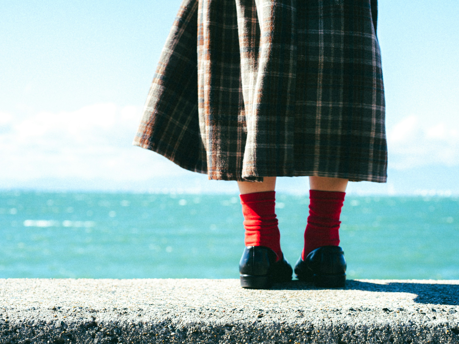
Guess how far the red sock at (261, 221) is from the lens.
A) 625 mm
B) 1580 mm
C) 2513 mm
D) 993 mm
B
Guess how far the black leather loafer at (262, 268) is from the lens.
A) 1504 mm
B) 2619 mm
A
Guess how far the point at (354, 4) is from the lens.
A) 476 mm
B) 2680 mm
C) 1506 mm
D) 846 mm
C
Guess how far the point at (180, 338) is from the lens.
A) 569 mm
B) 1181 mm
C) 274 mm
B
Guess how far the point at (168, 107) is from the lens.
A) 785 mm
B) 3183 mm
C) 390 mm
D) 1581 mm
D
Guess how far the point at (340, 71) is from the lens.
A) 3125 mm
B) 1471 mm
B
